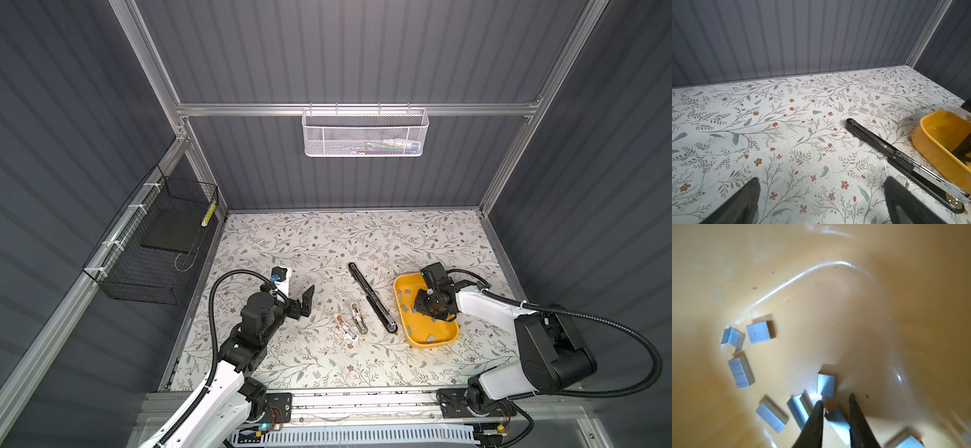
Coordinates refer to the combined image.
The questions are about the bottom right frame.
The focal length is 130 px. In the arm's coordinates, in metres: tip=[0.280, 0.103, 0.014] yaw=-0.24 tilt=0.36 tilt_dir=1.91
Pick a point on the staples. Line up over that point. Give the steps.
Staples: at (741, 371)
Spot straight below the gripper: (835, 408)
Offset right in the image ≈ -0.076 m
Offset up in the image ≈ 0.021 m
Image right, in the arm's axes = (cos(yaw), sin(yaw)) = (cos(-0.24), sin(-0.24)) = (0.971, -0.238)
Image up, in the arm's axes = (-sin(yaw), cos(yaw)) = (0.238, 0.971)
Move = offset right × image right + offset up × image up = -0.076 × (0.971, -0.238) + 0.021 × (0.238, 0.971) = (-0.069, 0.038) m
Goal = tip + move = (0.280, 0.103) + (-0.069, 0.038) = (0.211, 0.141) m
Distance to move = √((-0.069)² + 0.038²) = 0.079 m
Lined up before the move (within 0.02 m)? 0.079 ≥ 0.02, so no
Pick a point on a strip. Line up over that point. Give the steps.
Strip: at (837, 421)
Spot straight below the gripper: (835, 408)
Offset right in the image ≈ 0.002 m
Offset up in the image ≈ -0.008 m
Image right, in the arm's axes = (cos(yaw), sin(yaw)) = (cos(-0.24), sin(-0.24)) = (0.971, -0.238)
Image up, in the arm's axes = (-sin(yaw), cos(yaw)) = (0.238, 0.971)
Move = offset right × image right + offset up × image up = 0.002 × (0.971, -0.238) + (-0.008) × (0.238, 0.971) = (0.000, -0.008) m
Goal = tip + move = (0.280, 0.103) + (0.000, -0.008) = (0.280, 0.095) m
Distance to move = √(0.000² + (-0.008)²) = 0.008 m
Lined up before the move (within 0.02 m)? 0.008 < 0.02, so yes
